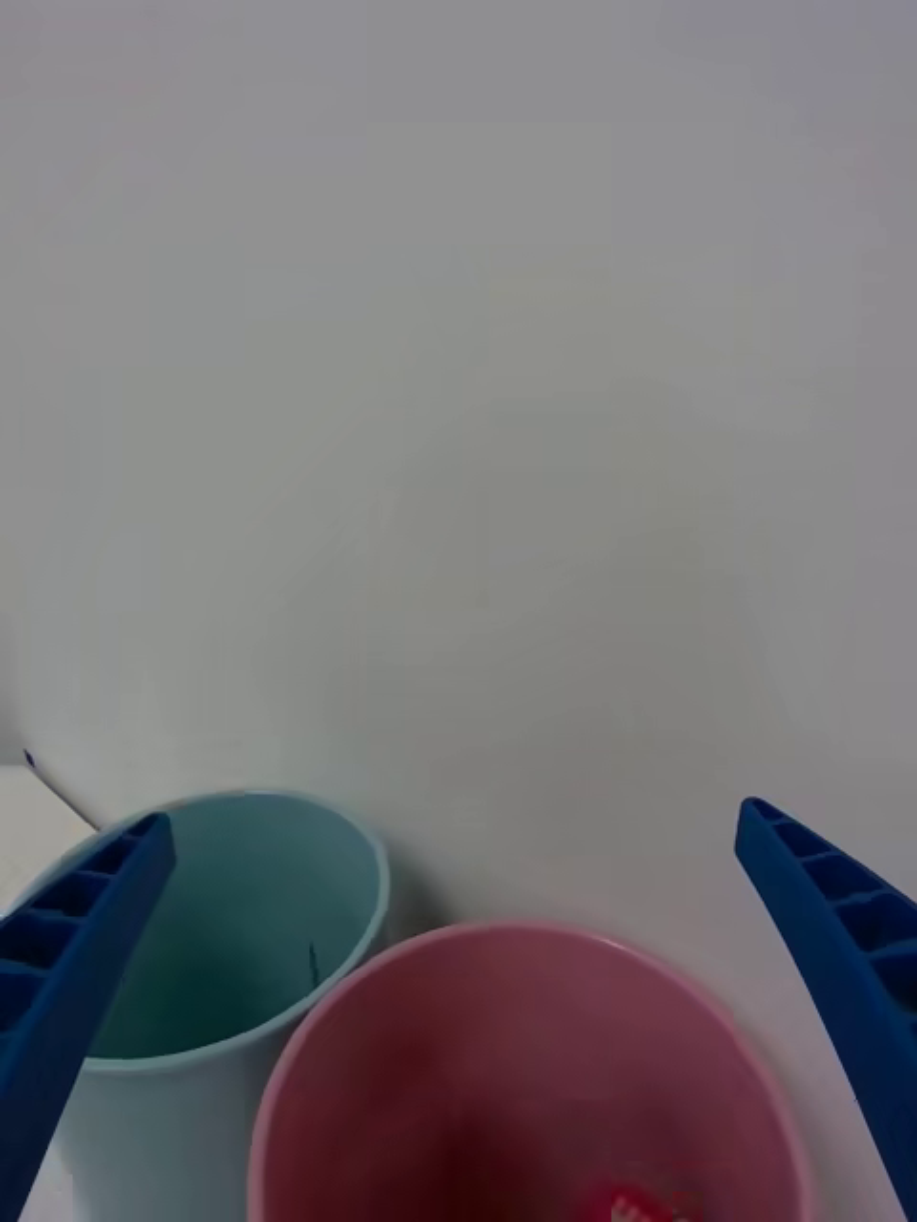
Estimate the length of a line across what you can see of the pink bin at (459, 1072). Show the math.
Actual span ~ 16.1 cm
Opposite edges: (274, 1073), (767, 1073)
Apparent span = 767 - 274 = 493 px
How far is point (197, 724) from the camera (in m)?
0.510
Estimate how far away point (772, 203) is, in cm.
18.6
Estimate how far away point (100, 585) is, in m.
0.556
